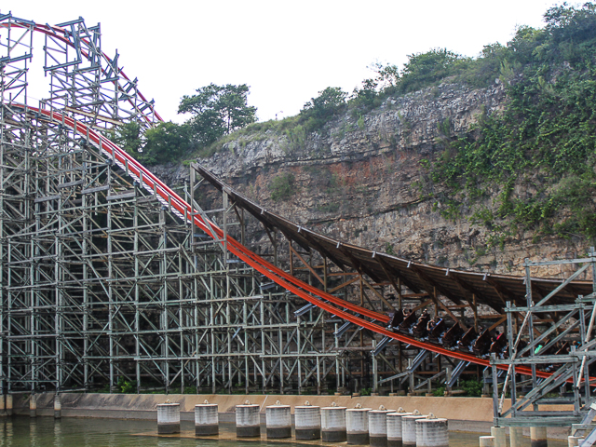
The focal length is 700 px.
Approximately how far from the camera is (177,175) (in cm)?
3642

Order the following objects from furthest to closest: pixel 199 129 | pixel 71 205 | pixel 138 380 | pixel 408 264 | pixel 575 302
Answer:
pixel 199 129, pixel 71 205, pixel 138 380, pixel 408 264, pixel 575 302

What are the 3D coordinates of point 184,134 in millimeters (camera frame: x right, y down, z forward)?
(-6054, -4758, 37390)

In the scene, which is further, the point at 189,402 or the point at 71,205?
the point at 71,205

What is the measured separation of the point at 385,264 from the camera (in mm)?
22554

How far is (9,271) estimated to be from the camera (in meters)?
28.8

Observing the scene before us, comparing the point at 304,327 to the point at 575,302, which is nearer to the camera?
the point at 575,302

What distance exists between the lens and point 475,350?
20.2m

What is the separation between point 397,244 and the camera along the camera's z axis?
28.2 metres

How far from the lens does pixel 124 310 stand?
29053 mm

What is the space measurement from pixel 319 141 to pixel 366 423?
17435 mm

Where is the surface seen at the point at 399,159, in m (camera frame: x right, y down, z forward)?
(4.29, -2.68, 29.46)

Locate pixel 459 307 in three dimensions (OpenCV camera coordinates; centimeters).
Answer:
(513, 267, 2224)

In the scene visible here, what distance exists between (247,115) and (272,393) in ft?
73.0

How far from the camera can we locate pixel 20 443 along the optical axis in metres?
20.0

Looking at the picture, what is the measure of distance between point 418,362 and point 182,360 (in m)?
8.86

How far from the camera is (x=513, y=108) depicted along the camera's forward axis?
88.4 ft

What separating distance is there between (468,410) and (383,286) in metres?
7.46

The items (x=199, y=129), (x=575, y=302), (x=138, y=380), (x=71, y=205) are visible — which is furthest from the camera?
(x=199, y=129)

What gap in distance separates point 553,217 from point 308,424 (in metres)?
11.9

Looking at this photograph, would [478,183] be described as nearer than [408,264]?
No

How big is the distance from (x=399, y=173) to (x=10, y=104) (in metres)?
17.1

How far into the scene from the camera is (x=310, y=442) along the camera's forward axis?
1782 cm
